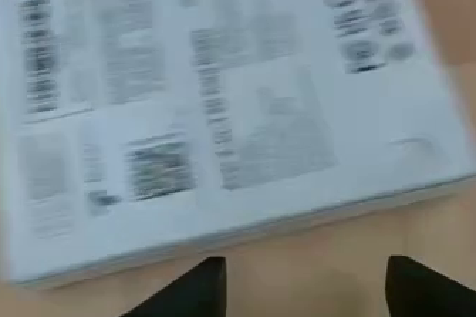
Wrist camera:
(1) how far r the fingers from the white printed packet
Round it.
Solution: My estimate: 5 centimetres.
